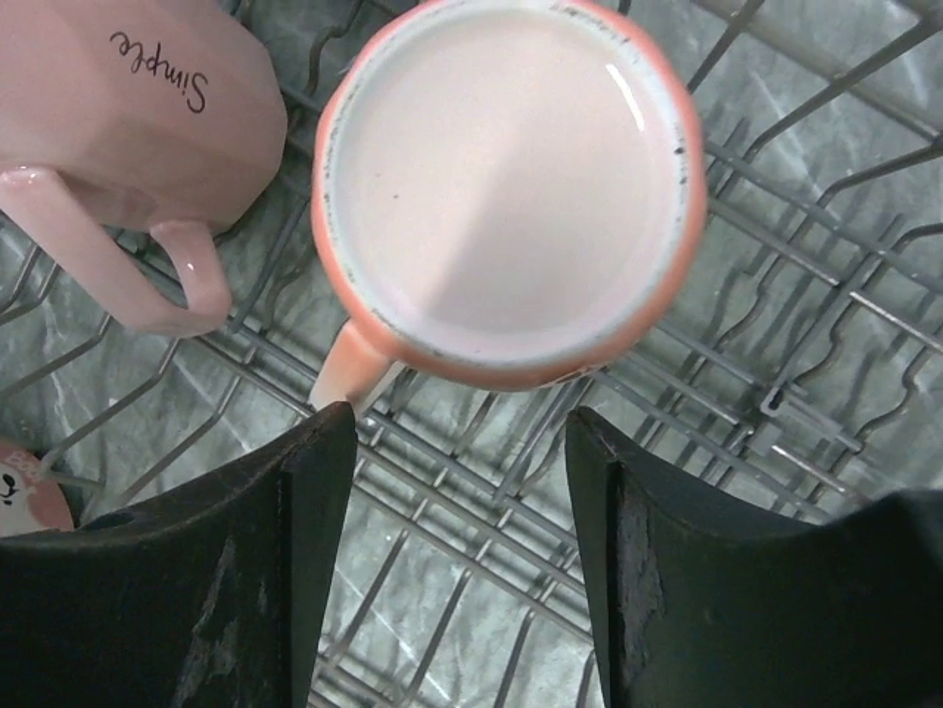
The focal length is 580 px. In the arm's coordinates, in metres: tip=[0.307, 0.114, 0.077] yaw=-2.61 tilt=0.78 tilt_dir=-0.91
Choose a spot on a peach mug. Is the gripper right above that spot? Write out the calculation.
Peach mug: pixel (509, 199)
Where the gripper would land: (498, 373)
Offset right in the image ~ 0.012 m
Offset up in the image ~ 0.050 m
Image right, in the arm's axes = (cos(yaw), sin(yaw)) = (cos(-2.61), sin(-2.61)) = (-0.862, -0.507)
Image up, in the arm's axes = (-sin(yaw), cos(yaw)) = (0.507, -0.862)
Move = offset right * image right + offset up * image up = 0.012 * (-0.862, -0.507) + 0.050 * (0.507, -0.862) = (0.015, -0.049) m
Target = tip + move = (0.307, 0.114) + (0.015, -0.049) = (0.322, 0.065) m
Length of the move = sqrt(0.015**2 + (-0.049)**2) = 0.051 m
Lined up (within 0.02 m)? 0.051 >= 0.02, so no
